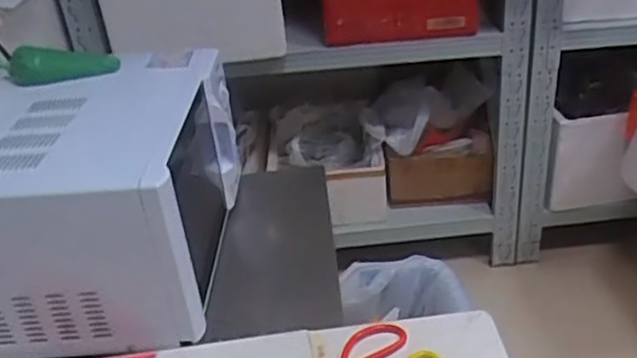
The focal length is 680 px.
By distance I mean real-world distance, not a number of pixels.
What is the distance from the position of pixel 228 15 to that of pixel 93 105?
2.450 feet

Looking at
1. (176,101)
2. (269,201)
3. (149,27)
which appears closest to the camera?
(176,101)

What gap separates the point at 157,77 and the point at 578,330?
59.71 inches

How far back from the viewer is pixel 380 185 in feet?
6.935

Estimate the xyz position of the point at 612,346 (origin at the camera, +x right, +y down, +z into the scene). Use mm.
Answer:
(861, 491, 1912)

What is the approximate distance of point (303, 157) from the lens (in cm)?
209.4

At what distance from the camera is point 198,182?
129.6 centimetres

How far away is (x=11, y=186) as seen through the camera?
0.806 metres

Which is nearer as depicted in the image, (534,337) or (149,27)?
(149,27)

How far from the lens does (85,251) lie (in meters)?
0.830

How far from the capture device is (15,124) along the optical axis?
0.912 m

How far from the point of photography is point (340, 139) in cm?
209.4

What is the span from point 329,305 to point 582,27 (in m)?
1.103

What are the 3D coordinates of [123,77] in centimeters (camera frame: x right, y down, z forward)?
(-28.5, -15.0, 104.2)

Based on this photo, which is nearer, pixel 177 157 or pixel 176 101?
pixel 176 101

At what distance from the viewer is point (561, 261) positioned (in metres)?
2.242

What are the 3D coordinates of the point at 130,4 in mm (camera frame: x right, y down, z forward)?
(-433, -404, 1648)

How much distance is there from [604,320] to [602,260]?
0.267 m

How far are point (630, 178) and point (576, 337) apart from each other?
0.537 m

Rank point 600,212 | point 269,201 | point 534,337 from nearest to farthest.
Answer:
point 269,201 < point 534,337 < point 600,212

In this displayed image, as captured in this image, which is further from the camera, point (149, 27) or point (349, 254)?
point (349, 254)

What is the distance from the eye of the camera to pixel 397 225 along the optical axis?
2177 millimetres

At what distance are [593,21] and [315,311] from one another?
1.143 m
